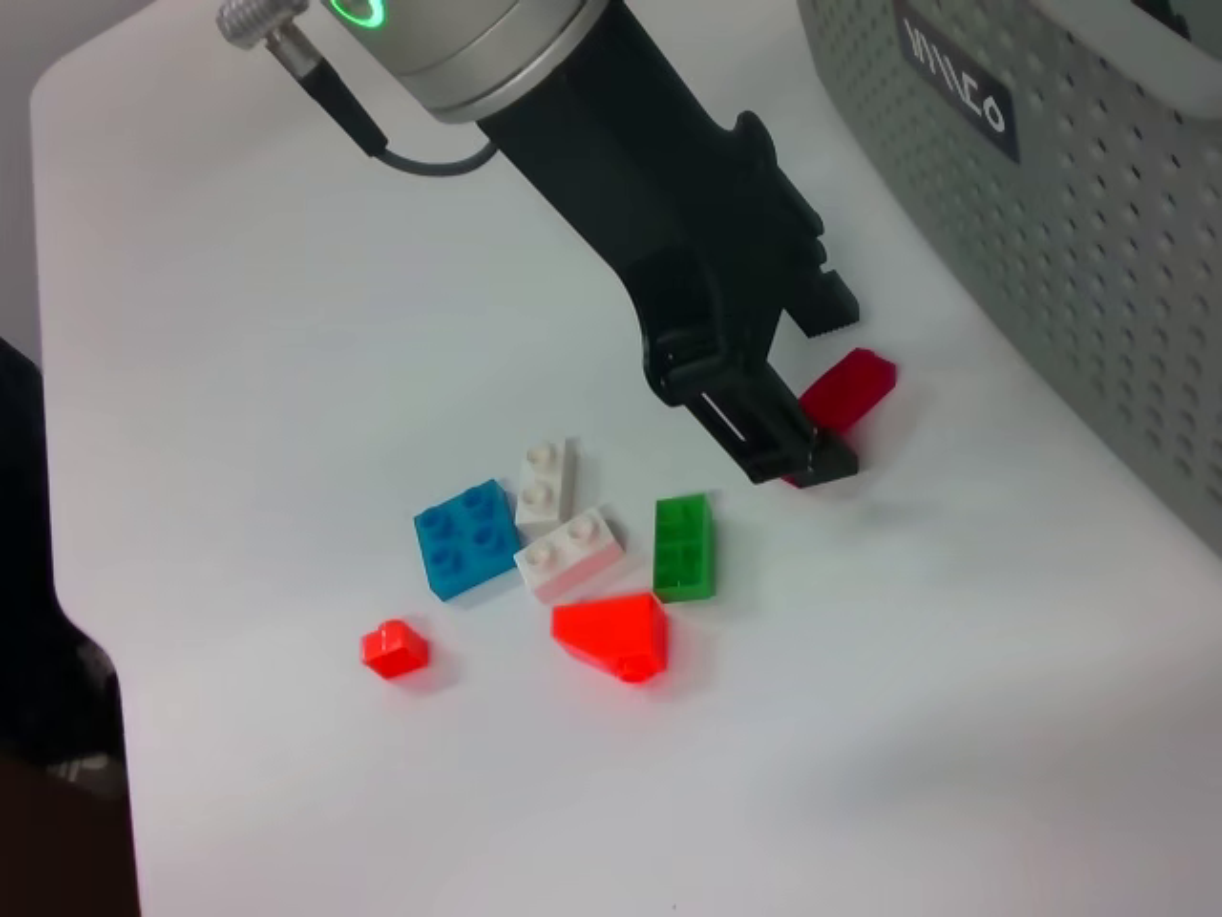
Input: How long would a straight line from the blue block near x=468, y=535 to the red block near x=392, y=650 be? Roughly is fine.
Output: 0.04 m
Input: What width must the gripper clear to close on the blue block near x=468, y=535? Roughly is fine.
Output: 0.03 m
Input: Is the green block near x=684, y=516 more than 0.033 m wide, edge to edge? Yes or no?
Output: no
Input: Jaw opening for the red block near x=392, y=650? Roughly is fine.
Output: 0.02 m
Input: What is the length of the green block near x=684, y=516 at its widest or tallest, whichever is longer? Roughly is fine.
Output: 0.03 m
